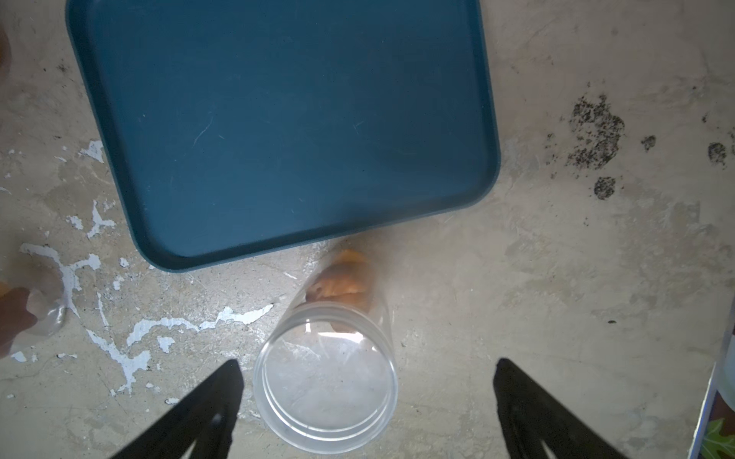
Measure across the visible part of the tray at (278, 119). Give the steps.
Actual size ≈ 30.8 cm
Edge pixels: (101, 139), (490, 85)
Apparent size = √((490 - 101)² + (139 - 85)²) = 393 px
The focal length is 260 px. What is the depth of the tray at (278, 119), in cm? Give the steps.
Distance = focal length · actual size / apparent size = 260 · 30.8 / 393 = 20.4 cm
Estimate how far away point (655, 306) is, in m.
0.234
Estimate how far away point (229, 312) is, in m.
0.235
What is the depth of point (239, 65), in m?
0.207
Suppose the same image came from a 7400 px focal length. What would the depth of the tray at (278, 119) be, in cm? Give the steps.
Distance = focal length · actual size / apparent size = 7400 · 30.8 / 393 = 579.9 cm
